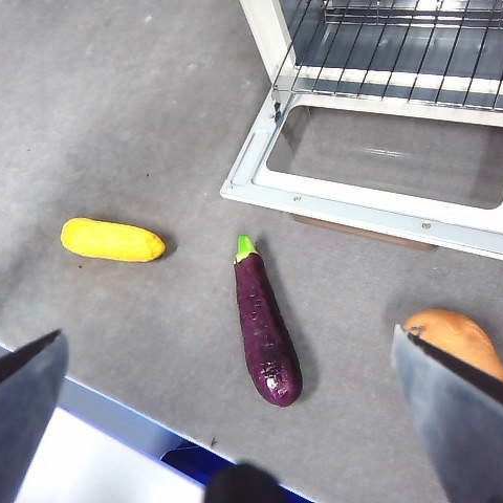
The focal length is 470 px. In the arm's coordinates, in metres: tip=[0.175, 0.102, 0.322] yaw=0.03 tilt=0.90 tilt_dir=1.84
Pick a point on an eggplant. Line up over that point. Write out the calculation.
Eggplant: at (265, 327)
Going straight down, the gripper lands at: (338, 451)
Offset right in the image ~ -0.051 m
Offset up in the image ~ 0.101 m
Image right, in the arm's axes = (cos(yaw), sin(yaw)) = (cos(0.03), sin(0.03)) = (1.000, 0.030)
Image up, in the arm's axes = (-sin(yaw), cos(yaw)) = (-0.030, 1.000)
Move = offset right * image right + offset up * image up = -0.051 * (1.000, 0.030) + 0.101 * (-0.030, 1.000) = (-0.054, 0.099) m
Target = tip + move = (0.175, 0.102) + (-0.054, 0.099) = (0.121, 0.201) m
Length of the move = sqrt((-0.054)**2 + 0.099**2) = 0.113 m
Lined up to begin with (within 0.02 m)? 0.113 >= 0.02, so no
